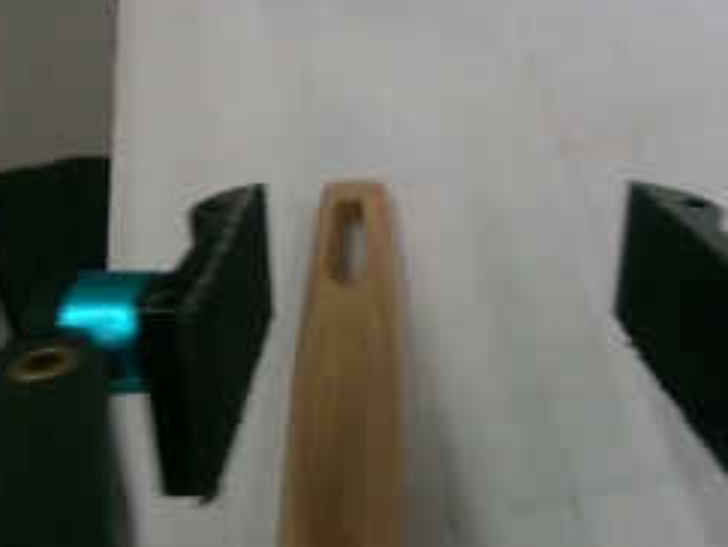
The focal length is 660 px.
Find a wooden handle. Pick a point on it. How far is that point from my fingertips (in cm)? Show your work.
Where the fingertips would meet: at (430, 244), depth ≈ 11.2 cm
Wooden handle: at (344, 356), depth ≈ 14.1 cm
Forward = object depth - fingertip depth = 14.1 - 11.2 = 2.9 cm
Right of the fingertips ≈ -1.6 cm
Down from the fingertips ≈ 2.6 cm
Total distance = sqrt(forward^2 + right^2 + down^2) = sqrt(2.9^2 + (-1.6)^2 + 2.6^2) = 4.2 cm
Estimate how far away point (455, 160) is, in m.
0.170
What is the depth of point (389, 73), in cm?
18.7
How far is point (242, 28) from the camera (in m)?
0.204
